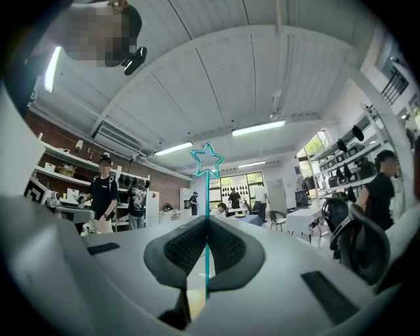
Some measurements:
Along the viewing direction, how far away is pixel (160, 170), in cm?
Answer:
412.1 cm
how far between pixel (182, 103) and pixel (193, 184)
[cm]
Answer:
521.3 cm
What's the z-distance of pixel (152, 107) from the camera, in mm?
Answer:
1702 mm
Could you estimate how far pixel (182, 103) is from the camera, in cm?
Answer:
173.3 cm
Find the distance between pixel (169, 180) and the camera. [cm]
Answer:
484.8 cm
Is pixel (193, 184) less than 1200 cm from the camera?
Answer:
yep
